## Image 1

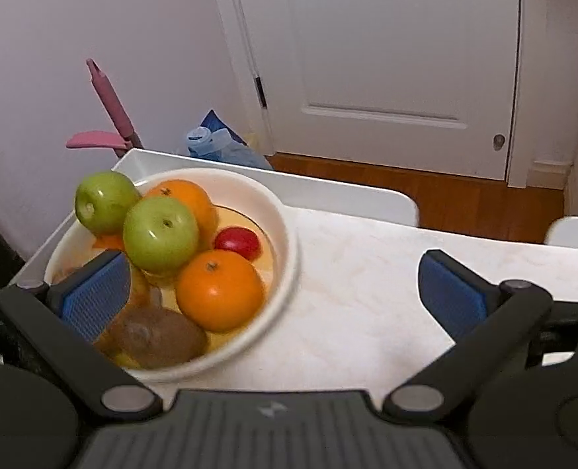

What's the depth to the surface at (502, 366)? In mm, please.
72 mm.

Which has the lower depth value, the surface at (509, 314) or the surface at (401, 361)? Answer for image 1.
The surface at (509, 314).

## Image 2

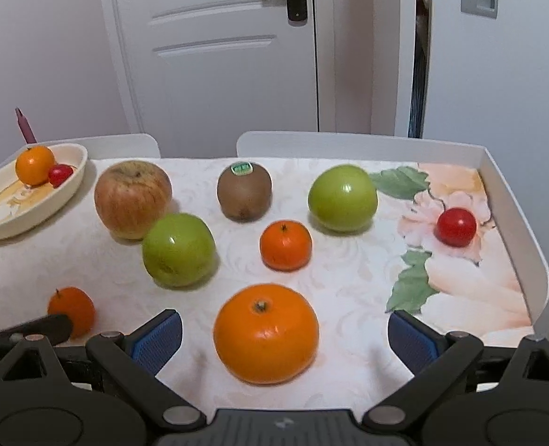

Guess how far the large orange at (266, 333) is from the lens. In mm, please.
170 mm.

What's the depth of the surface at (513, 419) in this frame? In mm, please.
46 mm.

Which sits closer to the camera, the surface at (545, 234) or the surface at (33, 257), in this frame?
The surface at (33, 257).

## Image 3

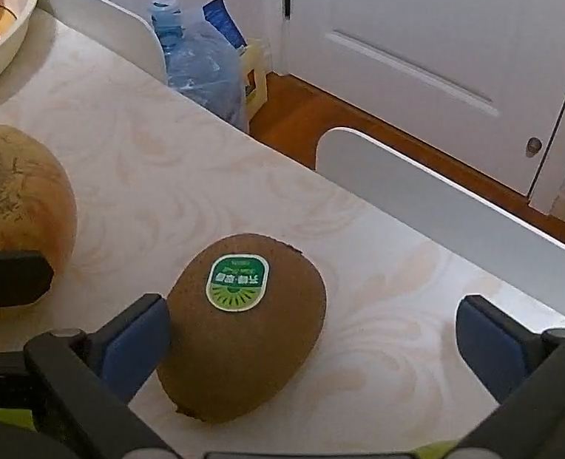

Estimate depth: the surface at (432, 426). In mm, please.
170 mm.

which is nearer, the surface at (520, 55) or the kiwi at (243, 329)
The kiwi at (243, 329).

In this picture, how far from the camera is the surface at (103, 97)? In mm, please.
281 mm.

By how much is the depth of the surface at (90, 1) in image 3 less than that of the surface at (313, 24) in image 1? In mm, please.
951 mm.

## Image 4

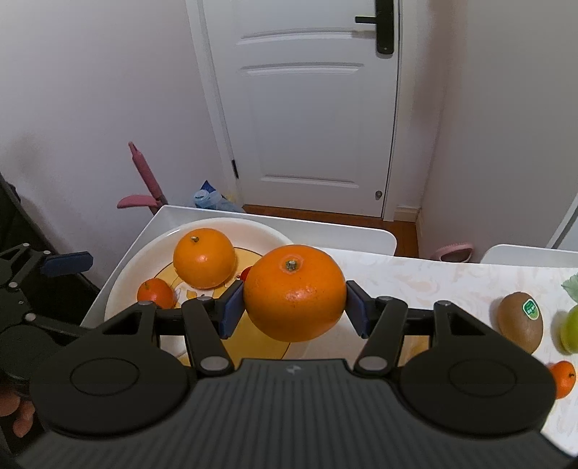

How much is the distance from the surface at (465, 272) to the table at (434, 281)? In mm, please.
42 mm.

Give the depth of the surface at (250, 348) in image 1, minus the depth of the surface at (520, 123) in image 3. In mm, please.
-789 mm.

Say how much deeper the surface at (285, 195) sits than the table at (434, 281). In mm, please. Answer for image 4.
1187 mm.

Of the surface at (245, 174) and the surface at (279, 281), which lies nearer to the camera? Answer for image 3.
The surface at (279, 281).

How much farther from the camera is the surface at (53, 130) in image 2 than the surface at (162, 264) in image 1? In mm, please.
695 mm.

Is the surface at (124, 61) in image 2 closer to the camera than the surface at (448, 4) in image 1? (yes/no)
No.

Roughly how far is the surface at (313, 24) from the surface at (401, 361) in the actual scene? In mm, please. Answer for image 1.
1132 mm.

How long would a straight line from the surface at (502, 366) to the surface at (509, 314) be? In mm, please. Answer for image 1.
14 mm.

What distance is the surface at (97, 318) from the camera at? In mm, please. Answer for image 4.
202 mm.

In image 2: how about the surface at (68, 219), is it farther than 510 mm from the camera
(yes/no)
No.

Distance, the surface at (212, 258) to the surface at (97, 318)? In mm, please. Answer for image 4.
138 mm.

